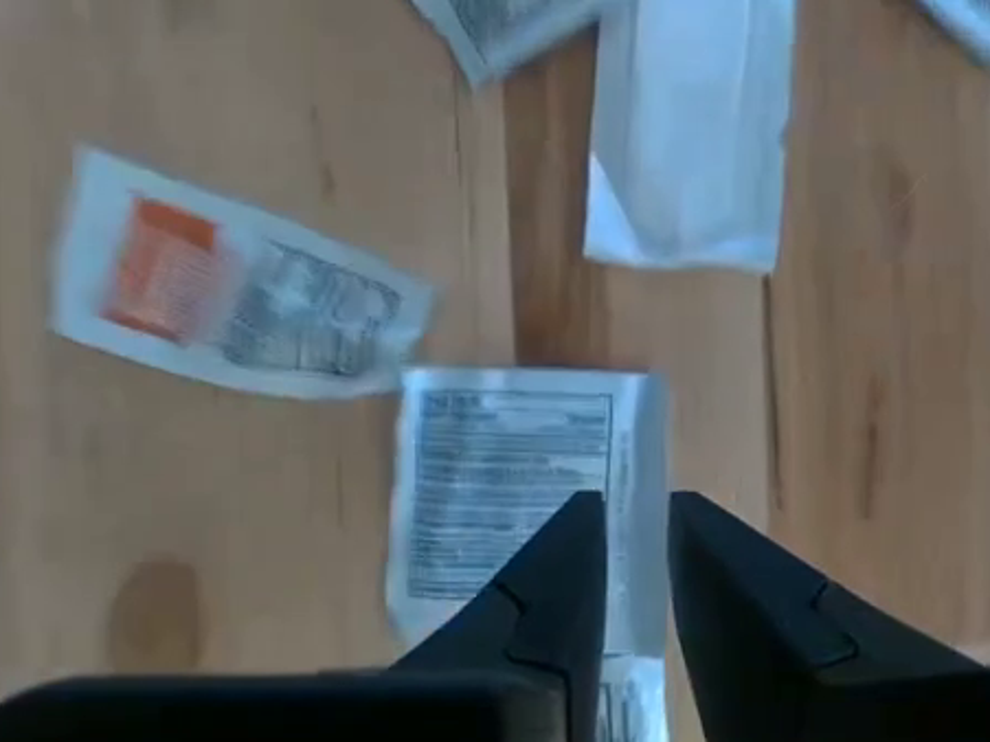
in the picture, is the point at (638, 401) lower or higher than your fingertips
Higher.
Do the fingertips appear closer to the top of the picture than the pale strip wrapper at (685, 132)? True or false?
False.
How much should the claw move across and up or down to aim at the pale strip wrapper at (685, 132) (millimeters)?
Right 8 millimeters and up 55 millimeters.
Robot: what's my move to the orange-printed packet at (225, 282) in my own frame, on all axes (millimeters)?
Left 71 millimeters, up 31 millimeters and forward 24 millimeters.
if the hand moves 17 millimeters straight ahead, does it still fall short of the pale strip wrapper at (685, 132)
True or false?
True.
